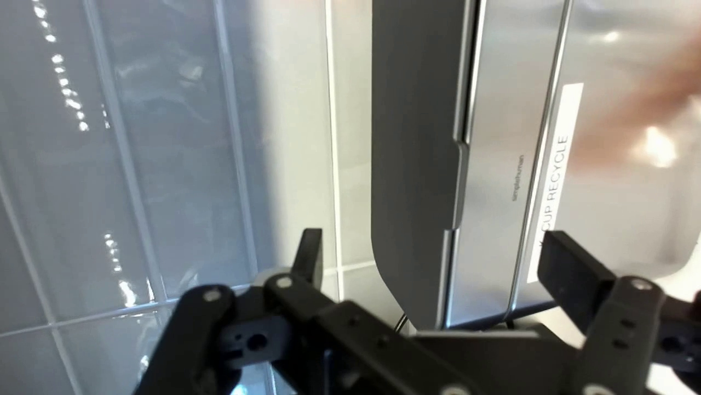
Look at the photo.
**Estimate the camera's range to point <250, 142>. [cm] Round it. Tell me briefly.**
From the viewpoint of this photo, point <250, 142> is 42 cm away.

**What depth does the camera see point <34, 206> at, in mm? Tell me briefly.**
The depth of point <34, 206> is 377 mm.

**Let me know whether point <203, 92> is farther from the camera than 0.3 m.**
Yes

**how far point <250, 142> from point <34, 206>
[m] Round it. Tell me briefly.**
Straight-line distance, point <250, 142> to point <34, 206>: 0.21 m.

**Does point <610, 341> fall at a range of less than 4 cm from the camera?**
No

